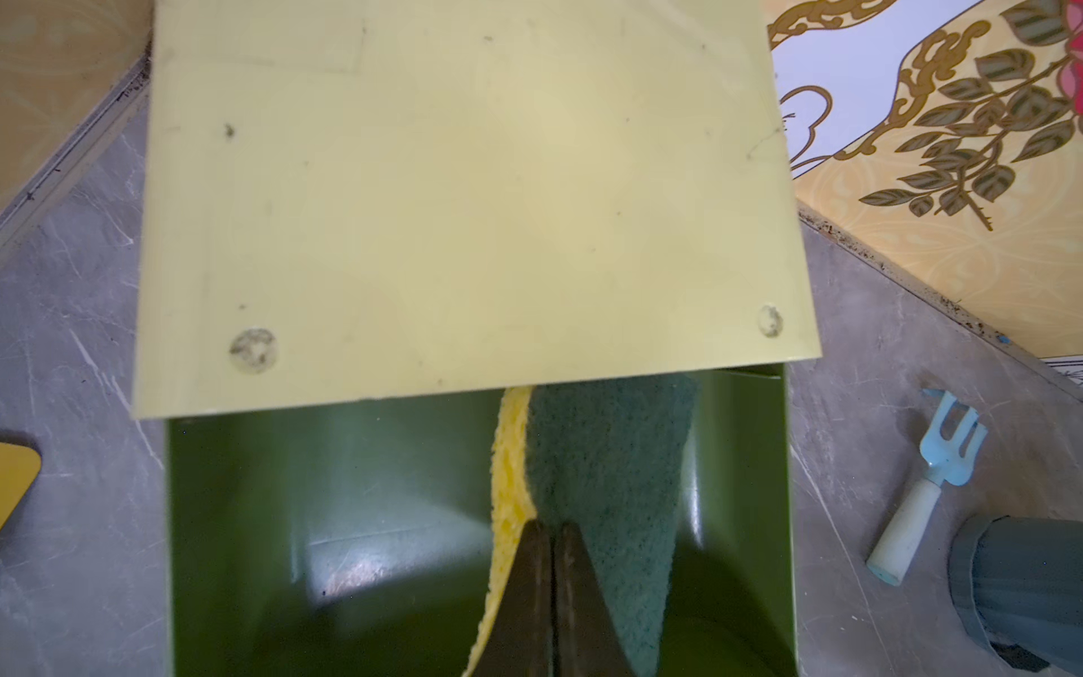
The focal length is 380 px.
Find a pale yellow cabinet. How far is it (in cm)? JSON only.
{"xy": [469, 193], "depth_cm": 10.0}
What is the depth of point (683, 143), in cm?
11.9
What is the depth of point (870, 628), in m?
0.359
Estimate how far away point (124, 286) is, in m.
0.270
